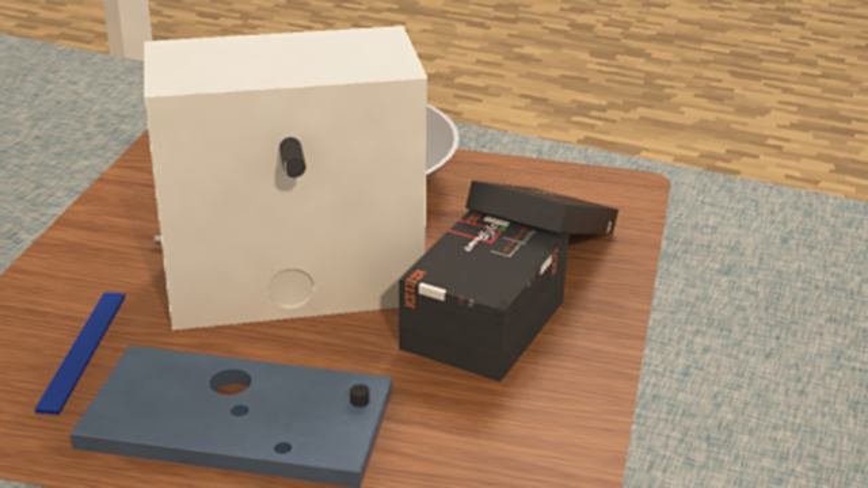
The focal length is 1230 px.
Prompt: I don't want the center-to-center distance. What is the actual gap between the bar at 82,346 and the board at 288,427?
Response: 1.9 centimeters.

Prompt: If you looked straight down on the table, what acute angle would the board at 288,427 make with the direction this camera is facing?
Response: 80°.

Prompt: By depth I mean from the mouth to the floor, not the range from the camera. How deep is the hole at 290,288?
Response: 0.3 centimeters.

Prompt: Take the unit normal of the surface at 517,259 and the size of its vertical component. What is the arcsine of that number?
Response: 90°.

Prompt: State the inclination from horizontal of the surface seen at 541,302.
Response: 90°.

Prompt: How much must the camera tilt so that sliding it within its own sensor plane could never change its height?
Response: 59°.

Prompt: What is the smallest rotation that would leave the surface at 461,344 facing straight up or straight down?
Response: 90°.

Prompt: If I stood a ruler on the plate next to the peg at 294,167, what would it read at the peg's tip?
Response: 2.5 centimeters.

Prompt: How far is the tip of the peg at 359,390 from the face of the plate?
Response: 0.8 centimeters.

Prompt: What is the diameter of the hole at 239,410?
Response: 1.0 centimeters.

